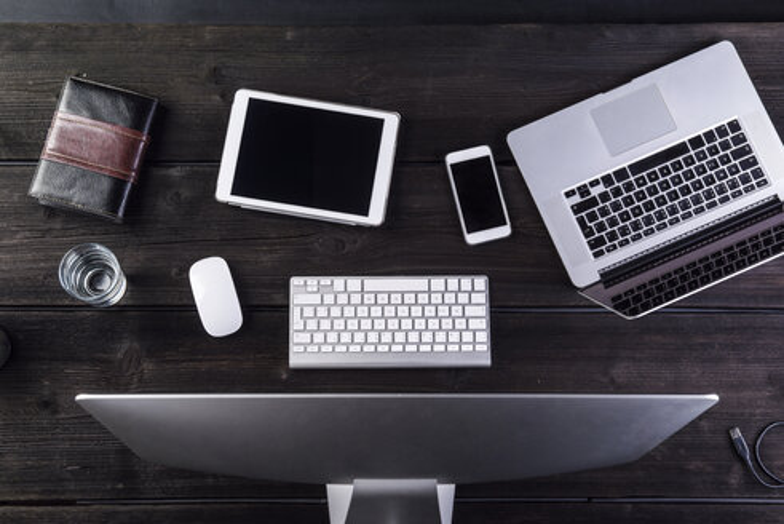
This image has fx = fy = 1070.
What depth does the camera see the white computer mouse at? Answer in a sentence.
Answer: The depth is 151 centimeters.
Roughly how far is the tablet at (307, 158) from the white smartphone at (478, 195) in the actual scene? Tell me briefly.
Answer: Straight line: 25 centimeters.
What's the camera depth reading for the laptop keyboard at (666, 189)? Answer in a sentence.
Answer: Its depth is about 152 centimeters.
camera to the tablet distance pls
Tell me briefly.
Answer: Maybe 151 centimeters.
From this vantage point, how far off is the white smartphone? Tell me briefly.
Answer: About 153 centimeters.
Tell me the distance from the camera to the wireless keyboard at (390, 321). Tell me briefly.
Answer: 150 centimeters.
Give an estimate of the distance between the wireless keyboard at (390, 321) and the white computer mouse at (216, 296). Tell me briefly.
Answer: Estimated: 25 centimeters.
The leather notebook — depth? Tell me briefly.
Answer: Estimated at 149 centimeters.
